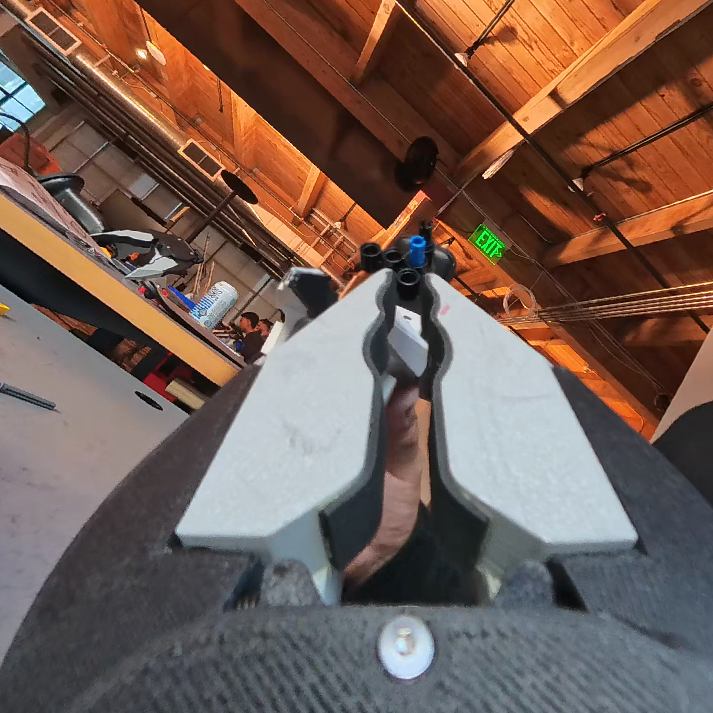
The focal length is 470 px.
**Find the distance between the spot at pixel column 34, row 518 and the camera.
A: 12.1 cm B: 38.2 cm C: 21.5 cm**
C

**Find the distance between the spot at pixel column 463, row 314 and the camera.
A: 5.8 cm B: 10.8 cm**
B

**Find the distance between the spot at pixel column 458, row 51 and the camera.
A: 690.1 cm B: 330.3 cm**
B

